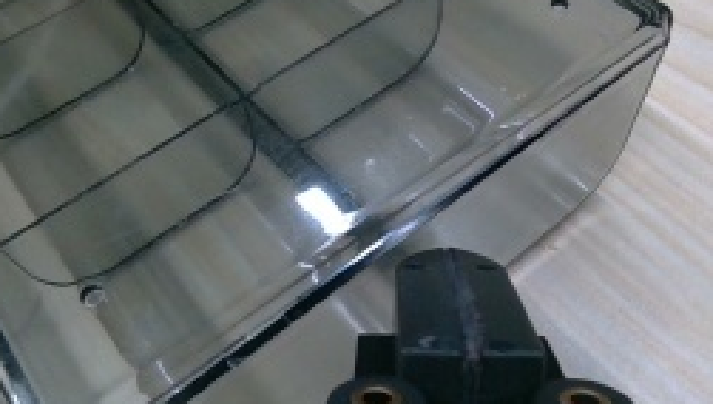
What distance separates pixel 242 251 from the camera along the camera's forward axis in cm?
14.2

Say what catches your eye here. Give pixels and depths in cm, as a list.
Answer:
- box [251, 155]: 16.6 cm

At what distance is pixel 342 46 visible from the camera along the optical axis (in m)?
0.188

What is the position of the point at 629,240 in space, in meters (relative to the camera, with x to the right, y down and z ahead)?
(0.064, 0.009, 0.141)

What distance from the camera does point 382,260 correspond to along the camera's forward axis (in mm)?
89

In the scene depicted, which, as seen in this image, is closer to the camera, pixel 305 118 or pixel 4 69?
pixel 305 118

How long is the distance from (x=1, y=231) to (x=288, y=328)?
0.362 ft

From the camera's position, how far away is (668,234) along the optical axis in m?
0.141

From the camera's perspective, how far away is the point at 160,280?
0.138 m

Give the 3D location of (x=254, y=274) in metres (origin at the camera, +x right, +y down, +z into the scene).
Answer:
(-0.022, 0.016, 0.136)

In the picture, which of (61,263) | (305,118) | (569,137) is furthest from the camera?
(305,118)

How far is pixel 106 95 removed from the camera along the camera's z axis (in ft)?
0.605

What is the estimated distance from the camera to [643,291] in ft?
0.438

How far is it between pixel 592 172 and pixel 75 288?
119mm

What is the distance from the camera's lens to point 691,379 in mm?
121

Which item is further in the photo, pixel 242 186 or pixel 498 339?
pixel 242 186

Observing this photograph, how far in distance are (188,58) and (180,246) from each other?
2.71 inches
